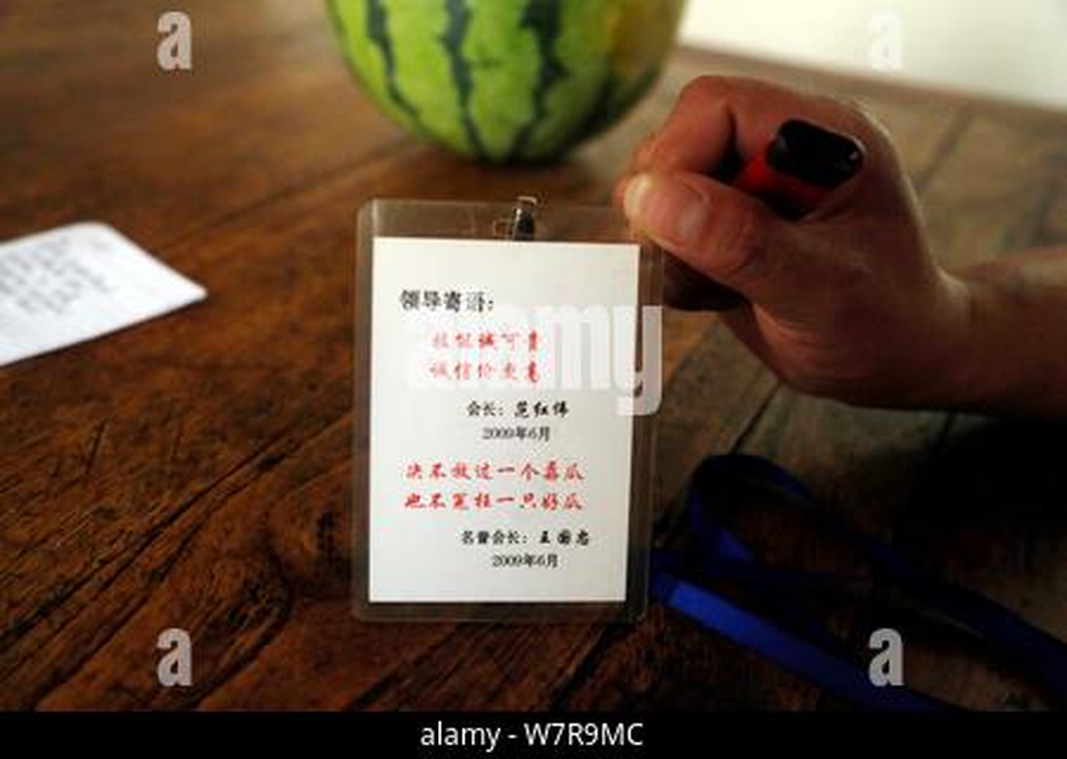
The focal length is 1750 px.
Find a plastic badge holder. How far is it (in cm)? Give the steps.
Location: (643, 425)
Edges: (487, 207), (515, 620)
Span in pixels = sqrt((515 - 487)^2 + (620 - 207)^2) = 414 px
Real span: about 11.2 cm
Depth = focal length * real span / span in pixels = 1750 * 11.2 / 414 = 47.3 cm
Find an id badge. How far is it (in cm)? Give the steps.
Location: (501, 413)
Edges: (501, 205), (501, 617)
Span in pixels = 617 - 205 = 412 px
Real span: about 11.4 cm
Depth = focal length * real span / span in pixels = 1750 * 11.4 / 412 = 48.4 cm
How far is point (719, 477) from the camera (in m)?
0.57
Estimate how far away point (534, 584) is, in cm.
49.2
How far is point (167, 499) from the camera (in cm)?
53.9
